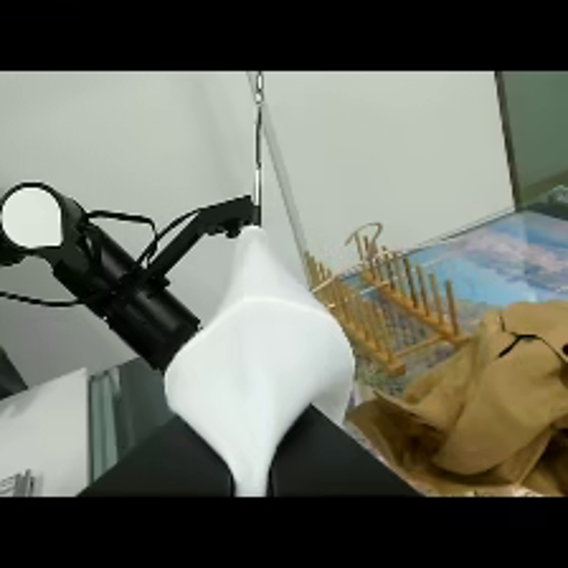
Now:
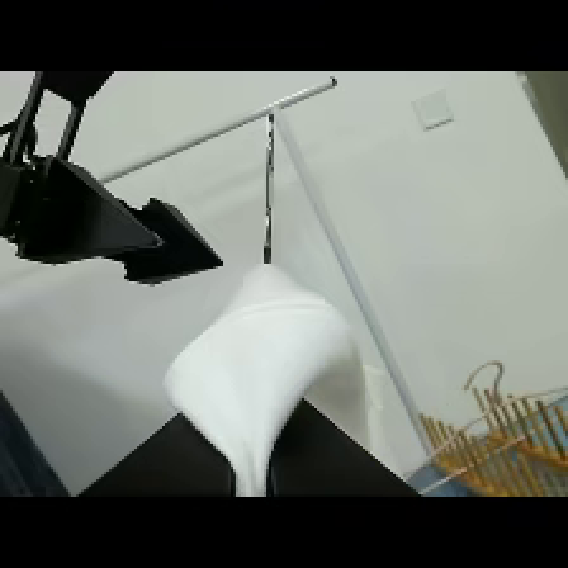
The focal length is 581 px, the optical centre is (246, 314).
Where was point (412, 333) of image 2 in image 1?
[309, 173]
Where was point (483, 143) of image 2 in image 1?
out of view
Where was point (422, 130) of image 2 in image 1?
out of view
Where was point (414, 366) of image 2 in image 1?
[307, 204]
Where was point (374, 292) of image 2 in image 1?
[279, 128]
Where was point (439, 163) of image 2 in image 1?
out of view
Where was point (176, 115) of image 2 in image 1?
out of view
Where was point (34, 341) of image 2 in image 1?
out of view
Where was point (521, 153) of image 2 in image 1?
out of view
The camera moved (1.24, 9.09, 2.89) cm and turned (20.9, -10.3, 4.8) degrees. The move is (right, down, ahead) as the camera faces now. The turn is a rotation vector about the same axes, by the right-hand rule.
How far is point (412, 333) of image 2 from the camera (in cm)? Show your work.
Match in image 1: (309, 173)
Lens distortion: small
Corrected for the turn = (309, 173) rotated by (-20.9, 10.3, -4.8) degrees = (413, 378)
Shift in y = 378 - 333 = 45 px
Pixels from centre = 378 - 314 = 64 px
Depth = (focal length × move down - pixels from centre × move ahead) / shift = (581 × 9.09 - 64 × 2.89) / 45 = (5281.29 - 184.96) / 45 = 5096.33 / 45 = 113.3 cm
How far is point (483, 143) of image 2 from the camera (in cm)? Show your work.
Match in image 1: out of view, so can't triangulate
Depth ≈ 113.5 cm
